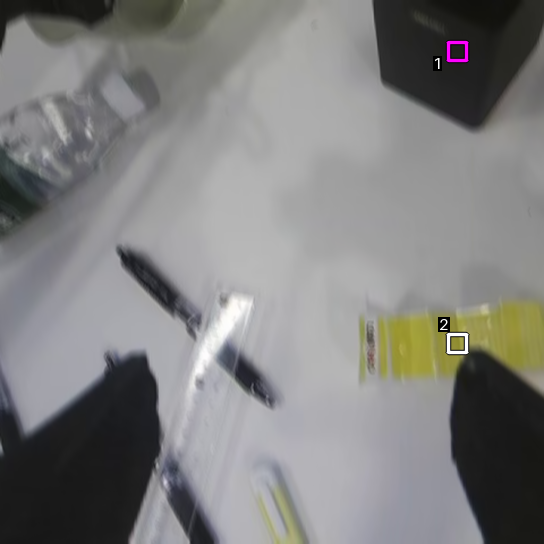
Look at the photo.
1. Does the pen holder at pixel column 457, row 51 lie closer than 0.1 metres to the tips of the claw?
No
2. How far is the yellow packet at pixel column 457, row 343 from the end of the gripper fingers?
0.216 metres
